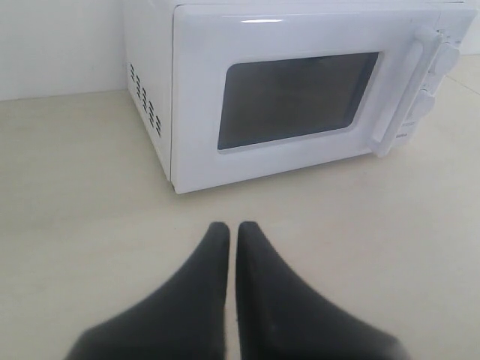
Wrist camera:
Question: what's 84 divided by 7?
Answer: 12

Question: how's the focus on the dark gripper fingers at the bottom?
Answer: the gripper fingers look blurry and out of focus.

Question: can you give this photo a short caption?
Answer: a white microwave on a pale surface, seen past a dark gripper.

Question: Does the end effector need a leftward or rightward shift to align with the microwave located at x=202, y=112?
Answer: left

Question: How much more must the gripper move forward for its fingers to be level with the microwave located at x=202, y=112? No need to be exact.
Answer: around 32 cm

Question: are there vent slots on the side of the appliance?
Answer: yes, there are

